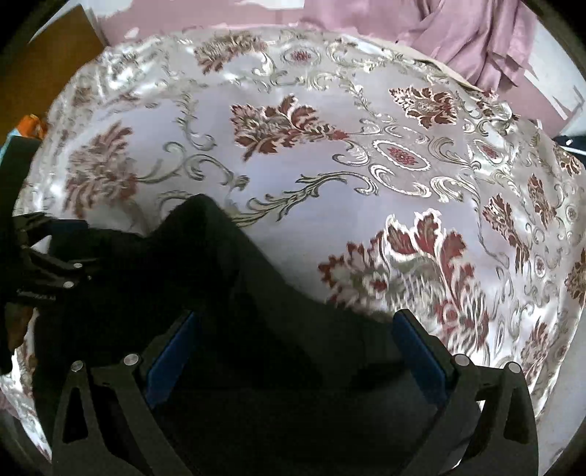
the depth at the point at column 392, row 179? -> about 0.212m
How much more depth does the point at column 285, row 69 have than the point at column 181, row 145? -> about 0.087m
Out of the point at column 348, row 310 and the point at column 175, row 96, which is closer in? -> the point at column 348, row 310
What's the camera depth reading for the point at column 457, row 304? -> about 0.156m
What's the camera's distance to the point at column 367, row 194? -> about 0.195m
distance from the point at column 285, row 69 to the point at column 367, row 194? -> about 0.331m
Straight-line distance, the point at column 348, row 310 to the point at column 175, row 96? -> about 0.383m
